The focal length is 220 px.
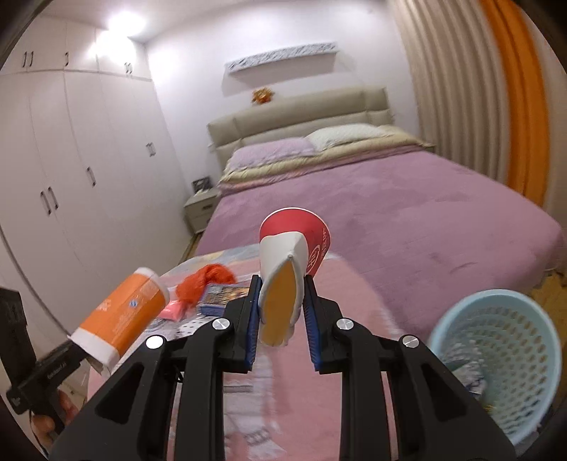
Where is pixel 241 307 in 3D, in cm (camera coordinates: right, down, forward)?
(-1.9, 3.5, 9.4)

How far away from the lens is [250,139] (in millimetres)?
1930

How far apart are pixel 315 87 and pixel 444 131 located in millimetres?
1405

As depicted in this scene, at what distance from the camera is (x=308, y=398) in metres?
0.193

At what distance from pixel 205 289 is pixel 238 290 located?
0.184 ft

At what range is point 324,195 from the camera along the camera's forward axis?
3.699 ft

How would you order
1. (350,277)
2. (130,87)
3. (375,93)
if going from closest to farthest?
(350,277), (130,87), (375,93)

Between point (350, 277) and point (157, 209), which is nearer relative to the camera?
point (350, 277)

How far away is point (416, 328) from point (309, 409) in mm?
343

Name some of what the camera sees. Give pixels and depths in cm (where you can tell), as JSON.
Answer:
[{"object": "nightstand", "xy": [200, 209], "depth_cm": 208.0}, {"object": "orange plastic bag", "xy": [192, 286], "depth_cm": 34.0}, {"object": "light blue mesh basket", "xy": [503, 358]}, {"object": "blue printed wrapper", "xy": [222, 298]}, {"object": "purple cover", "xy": [390, 213], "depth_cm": 81.5}]

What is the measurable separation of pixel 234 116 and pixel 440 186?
1825 millimetres

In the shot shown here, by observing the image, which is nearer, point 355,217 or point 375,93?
point 355,217

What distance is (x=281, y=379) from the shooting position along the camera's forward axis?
22.2 cm

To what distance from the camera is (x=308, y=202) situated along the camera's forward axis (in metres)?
1.101

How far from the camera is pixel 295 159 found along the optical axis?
1535mm

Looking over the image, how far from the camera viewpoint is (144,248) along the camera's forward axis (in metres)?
1.366

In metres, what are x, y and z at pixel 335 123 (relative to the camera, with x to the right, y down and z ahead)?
(0.489, -1.023, 1.871)

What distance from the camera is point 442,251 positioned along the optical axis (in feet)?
1.788
